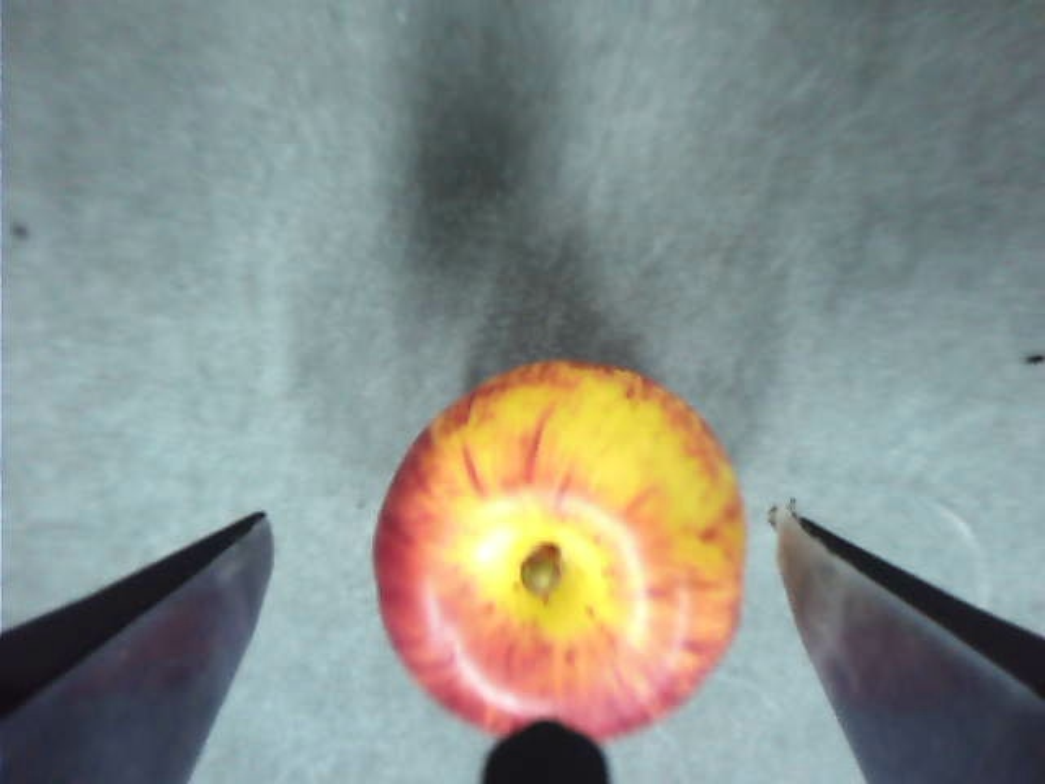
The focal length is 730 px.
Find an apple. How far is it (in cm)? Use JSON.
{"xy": [559, 551], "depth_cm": 12.5}
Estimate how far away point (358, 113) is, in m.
0.173
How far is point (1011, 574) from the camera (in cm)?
19.6
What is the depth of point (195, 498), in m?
0.198
